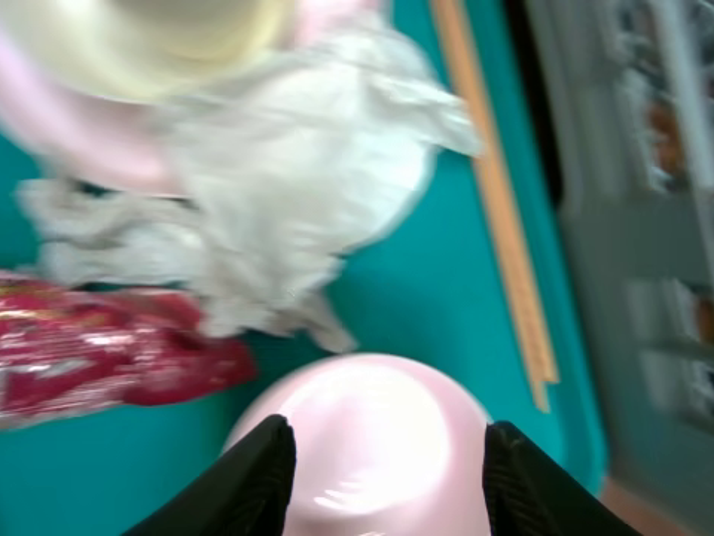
Gripper direction (vertical, image) to get away from the teal tray seen at (78, 475): up.
The red snack wrapper seen at (37, 352) is the target; the vertical direction the teal tray seen at (78, 475) needs to travel in the image is up.
The sideways direction that takes the gripper away from the teal tray seen at (78, 475) is right.
In image coordinates, the gripper lies on the following side of the red snack wrapper seen at (37, 352): right.
